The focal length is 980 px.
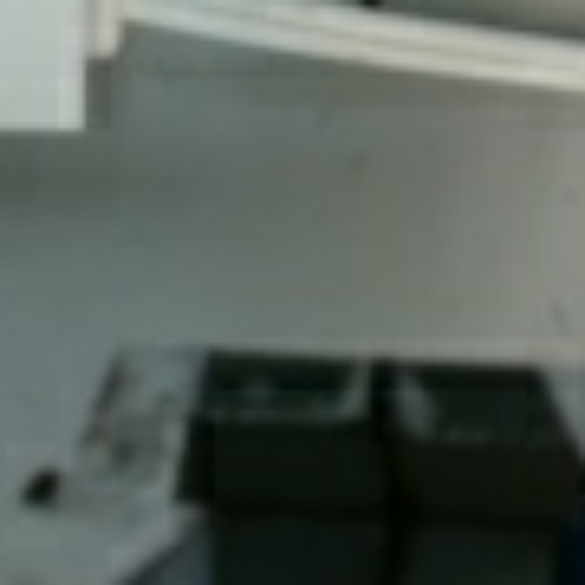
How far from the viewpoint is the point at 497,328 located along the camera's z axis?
0.17m

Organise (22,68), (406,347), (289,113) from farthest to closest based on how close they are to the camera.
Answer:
(406,347), (289,113), (22,68)

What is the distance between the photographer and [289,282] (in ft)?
0.53

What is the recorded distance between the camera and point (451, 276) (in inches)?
6.39

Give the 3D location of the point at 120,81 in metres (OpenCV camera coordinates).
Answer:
(-0.025, -0.030, 0.142)

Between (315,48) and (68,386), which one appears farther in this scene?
(68,386)

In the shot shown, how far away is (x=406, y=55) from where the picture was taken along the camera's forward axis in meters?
0.13

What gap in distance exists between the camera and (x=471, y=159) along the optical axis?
152mm

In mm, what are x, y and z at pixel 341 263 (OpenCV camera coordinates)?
(8, -5, 159)

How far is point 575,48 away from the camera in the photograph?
5.52 inches

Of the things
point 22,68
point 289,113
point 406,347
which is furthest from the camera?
point 406,347

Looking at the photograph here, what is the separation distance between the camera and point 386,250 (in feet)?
0.52

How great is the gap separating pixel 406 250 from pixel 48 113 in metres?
0.07

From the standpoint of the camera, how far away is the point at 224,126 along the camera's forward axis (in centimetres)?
14.6

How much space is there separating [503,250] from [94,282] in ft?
0.22

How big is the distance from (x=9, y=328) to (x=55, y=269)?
0.01 meters

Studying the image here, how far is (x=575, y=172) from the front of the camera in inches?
6.09

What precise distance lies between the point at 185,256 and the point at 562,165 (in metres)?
0.06

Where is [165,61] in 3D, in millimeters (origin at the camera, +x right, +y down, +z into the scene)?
(-18, -33, 141)

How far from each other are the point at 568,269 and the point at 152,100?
73 mm

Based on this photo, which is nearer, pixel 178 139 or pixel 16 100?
pixel 16 100
